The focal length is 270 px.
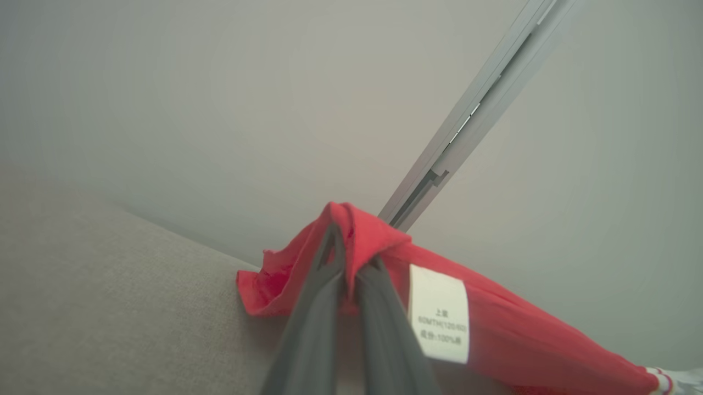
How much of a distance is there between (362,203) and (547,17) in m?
0.40

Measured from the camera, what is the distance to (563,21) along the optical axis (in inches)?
14.45

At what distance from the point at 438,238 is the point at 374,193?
167mm

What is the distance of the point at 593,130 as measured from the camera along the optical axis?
435mm

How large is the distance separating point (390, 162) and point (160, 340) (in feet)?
1.30

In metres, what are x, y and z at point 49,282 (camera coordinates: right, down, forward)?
(-0.192, 0.045, 0.161)

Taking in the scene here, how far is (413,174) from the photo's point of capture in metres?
0.48

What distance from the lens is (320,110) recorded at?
0.43 meters

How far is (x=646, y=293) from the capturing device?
0.58 metres

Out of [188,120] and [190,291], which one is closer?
[190,291]

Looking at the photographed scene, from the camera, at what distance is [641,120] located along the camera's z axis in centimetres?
42.2

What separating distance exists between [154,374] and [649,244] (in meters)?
0.82

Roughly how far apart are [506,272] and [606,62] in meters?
0.41

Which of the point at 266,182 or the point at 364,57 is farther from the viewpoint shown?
the point at 266,182

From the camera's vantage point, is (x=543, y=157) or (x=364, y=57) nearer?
(x=364, y=57)

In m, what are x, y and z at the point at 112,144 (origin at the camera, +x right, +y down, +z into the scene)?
(-0.431, -0.123, 0.472)

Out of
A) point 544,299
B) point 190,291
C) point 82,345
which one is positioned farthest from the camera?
point 544,299

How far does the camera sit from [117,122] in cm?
45.4

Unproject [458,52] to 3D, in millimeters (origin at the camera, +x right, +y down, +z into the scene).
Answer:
(157, -233, 388)

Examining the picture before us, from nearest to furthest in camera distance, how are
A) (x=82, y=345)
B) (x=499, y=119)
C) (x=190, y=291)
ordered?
(x=82, y=345) < (x=190, y=291) < (x=499, y=119)

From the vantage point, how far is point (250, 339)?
0.668 feet

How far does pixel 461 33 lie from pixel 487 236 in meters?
0.37

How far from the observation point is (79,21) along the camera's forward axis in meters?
0.38
